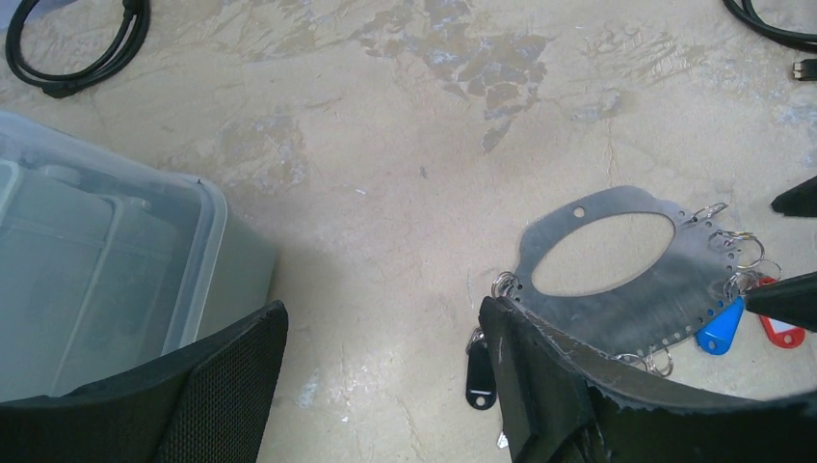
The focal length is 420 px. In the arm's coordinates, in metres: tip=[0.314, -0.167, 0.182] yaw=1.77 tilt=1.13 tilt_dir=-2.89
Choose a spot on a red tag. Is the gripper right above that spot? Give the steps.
Red tag: at (784, 337)
Going straight down, the gripper lands at: (429, 330)
Gap right in the picture ≈ 0.243 m
Gap up in the picture ≈ -0.007 m
Picture right, in the arm's axes = (cos(yaw), sin(yaw)) = (cos(1.77), sin(1.77)) = (-0.198, 0.980)
Picture up, in the arm's axes = (-sin(yaw), cos(yaw)) = (-0.980, -0.198)
Move = gap right × picture right + gap up × picture up = 0.243 × (-0.198, 0.980) + (-0.007) × (-0.980, -0.198) = (-0.041, 0.240) m
Target = tip + move = (0.314, -0.167) + (-0.041, 0.240) = (0.273, 0.073) m
Length of the move = √((-0.041)² + 0.240²) = 0.243 m
Lined up (within 0.02 m)? 0.243 ≥ 0.02, so no
